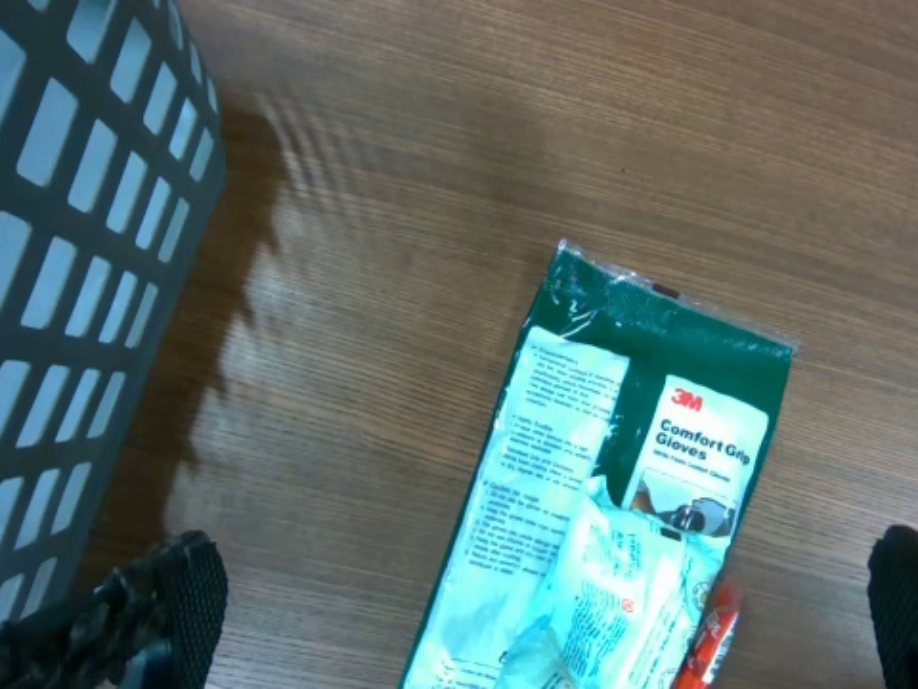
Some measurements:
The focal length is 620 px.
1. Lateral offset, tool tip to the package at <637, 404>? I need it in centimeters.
right: 4.3
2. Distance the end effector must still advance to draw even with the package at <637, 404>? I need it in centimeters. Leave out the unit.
18.6
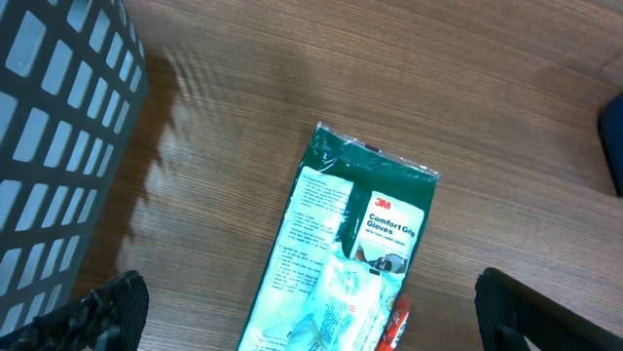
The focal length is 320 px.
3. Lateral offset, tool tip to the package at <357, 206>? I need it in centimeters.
right: 4.3
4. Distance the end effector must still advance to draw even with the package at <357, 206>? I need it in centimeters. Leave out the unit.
18.6
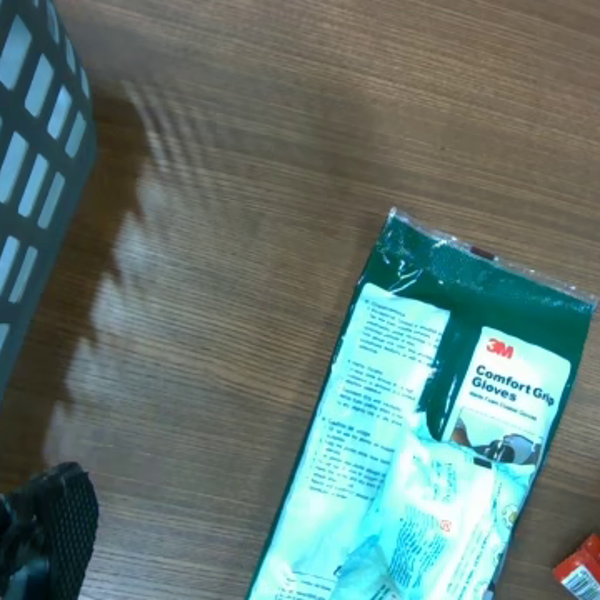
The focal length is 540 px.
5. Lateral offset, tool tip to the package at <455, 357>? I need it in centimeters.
right: 4.3
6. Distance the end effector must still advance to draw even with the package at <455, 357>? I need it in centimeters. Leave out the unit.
18.5
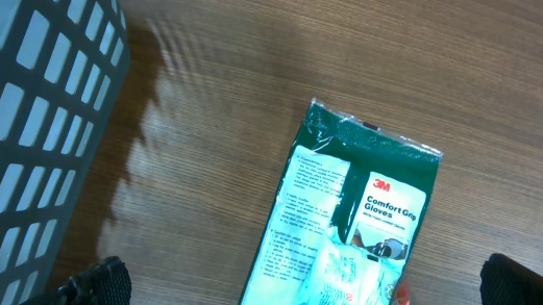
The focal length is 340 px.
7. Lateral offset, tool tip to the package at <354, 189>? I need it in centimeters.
right: 4.3
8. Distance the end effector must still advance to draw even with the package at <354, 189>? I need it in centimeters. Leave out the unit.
18.5
